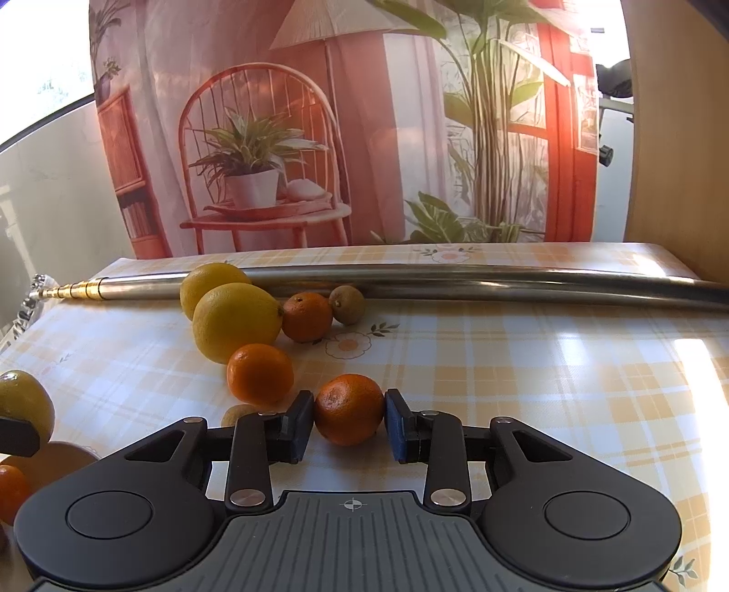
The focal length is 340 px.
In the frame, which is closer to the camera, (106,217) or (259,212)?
(259,212)

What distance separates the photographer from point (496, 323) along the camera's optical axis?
0.23 meters

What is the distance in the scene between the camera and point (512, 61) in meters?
0.41

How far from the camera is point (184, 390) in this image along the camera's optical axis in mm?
214

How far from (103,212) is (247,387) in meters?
1.27

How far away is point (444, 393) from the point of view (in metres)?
0.18

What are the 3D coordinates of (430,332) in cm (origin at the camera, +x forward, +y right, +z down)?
(23.2, 5.7, 0.9)

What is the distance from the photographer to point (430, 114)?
1.709 ft

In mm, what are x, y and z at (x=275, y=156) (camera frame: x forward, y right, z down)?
(647, -153, -340)

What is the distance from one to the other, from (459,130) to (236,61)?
474 millimetres

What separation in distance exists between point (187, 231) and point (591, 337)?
2.956 feet

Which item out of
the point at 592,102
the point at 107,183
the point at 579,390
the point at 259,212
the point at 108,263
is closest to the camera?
the point at 579,390

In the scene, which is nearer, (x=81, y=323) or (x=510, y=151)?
(x=81, y=323)

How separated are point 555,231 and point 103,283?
2.444ft

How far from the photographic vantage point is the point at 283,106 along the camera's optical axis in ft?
1.90

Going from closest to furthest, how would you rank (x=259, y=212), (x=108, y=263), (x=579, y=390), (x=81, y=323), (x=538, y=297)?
1. (x=579, y=390)
2. (x=538, y=297)
3. (x=81, y=323)
4. (x=259, y=212)
5. (x=108, y=263)

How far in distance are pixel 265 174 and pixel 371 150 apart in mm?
237

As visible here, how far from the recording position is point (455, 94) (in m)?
0.48

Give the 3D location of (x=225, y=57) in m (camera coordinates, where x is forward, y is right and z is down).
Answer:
(0.528, -0.261, -0.553)

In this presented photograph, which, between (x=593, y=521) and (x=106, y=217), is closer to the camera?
(x=593, y=521)

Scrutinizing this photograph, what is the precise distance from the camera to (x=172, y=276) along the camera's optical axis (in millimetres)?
327

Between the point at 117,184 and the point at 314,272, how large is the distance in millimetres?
911

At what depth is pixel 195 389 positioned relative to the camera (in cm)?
21.4
